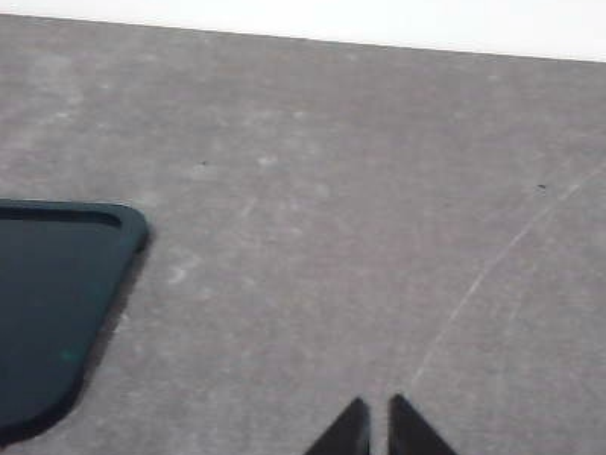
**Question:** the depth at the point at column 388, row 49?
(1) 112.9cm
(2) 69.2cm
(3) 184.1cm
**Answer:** (2)

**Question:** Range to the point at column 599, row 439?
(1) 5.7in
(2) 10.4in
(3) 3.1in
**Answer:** (2)

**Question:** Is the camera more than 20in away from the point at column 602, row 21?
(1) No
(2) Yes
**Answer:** (2)

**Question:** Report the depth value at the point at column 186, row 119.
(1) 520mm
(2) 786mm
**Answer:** (1)

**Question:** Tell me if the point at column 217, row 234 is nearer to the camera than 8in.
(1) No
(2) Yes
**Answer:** (1)

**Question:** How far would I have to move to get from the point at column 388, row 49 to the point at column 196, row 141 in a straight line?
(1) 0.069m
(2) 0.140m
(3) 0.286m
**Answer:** (3)

